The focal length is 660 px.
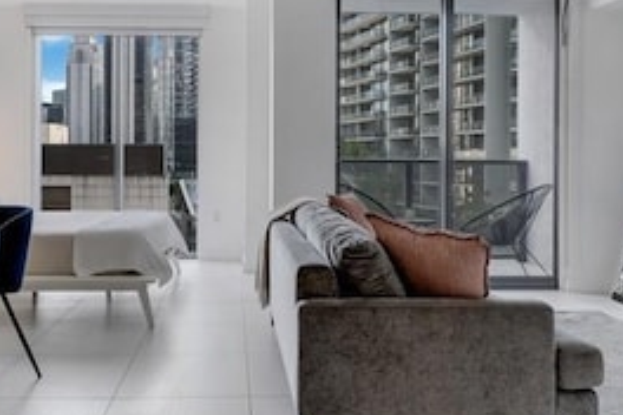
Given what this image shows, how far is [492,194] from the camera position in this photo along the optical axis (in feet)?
17.9

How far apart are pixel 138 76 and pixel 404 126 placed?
287 cm

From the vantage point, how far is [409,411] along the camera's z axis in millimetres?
2259

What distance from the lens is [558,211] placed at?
5.36m

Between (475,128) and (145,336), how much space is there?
306 cm

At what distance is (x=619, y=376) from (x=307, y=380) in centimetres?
186

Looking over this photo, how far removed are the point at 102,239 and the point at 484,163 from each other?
3081mm

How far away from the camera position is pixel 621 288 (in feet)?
16.6

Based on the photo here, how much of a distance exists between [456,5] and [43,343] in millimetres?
3870

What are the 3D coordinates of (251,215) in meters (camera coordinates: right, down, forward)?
(-0.57, 0.06, 5.94)

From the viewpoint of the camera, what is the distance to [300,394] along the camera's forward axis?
2.21m

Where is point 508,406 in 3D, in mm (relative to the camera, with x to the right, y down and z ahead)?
(629, 644, 2297)

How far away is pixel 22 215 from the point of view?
307 centimetres

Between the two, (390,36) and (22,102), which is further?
(22,102)

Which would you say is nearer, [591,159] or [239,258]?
[591,159]

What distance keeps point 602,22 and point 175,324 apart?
388 cm

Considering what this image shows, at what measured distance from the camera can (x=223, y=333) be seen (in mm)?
3892

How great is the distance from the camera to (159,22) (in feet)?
20.3

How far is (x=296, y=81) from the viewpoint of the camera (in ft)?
16.1

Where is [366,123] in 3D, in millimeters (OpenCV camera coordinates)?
(408, -674, 5207)

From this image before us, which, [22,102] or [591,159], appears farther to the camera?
[22,102]
